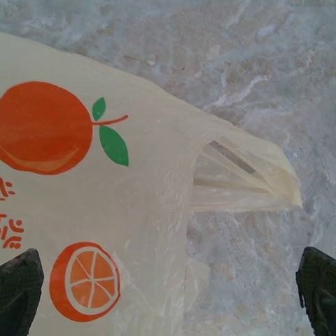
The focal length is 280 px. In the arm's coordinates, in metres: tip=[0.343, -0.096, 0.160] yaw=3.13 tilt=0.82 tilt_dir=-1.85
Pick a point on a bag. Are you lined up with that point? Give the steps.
Bag: at (146, 140)
Where the gripper would land if lowered straight down: (123, 257)
Error right in the image: about 0.016 m
Error up in the image: about 0.101 m
Image right, in the arm's axes = (cos(yaw), sin(yaw)) = (cos(3.13), sin(3.13)) = (-1.000, 0.012)
Image up, in the arm's axes = (-sin(yaw), cos(yaw)) = (-0.012, -1.000)
Move = error right * image right + error up * image up = 0.016 * (-1.000, 0.012) + 0.101 * (-0.012, -1.000) = (-0.017, -0.101) m
Target = tip + move = (0.343, -0.096) + (-0.017, -0.101) = (0.326, -0.197) m
Length of the move = sqrt((-0.017)^2 + (-0.101)^2) = 0.102 m
Lined up (within 0.02 m)? 0.102 >= 0.02, so no
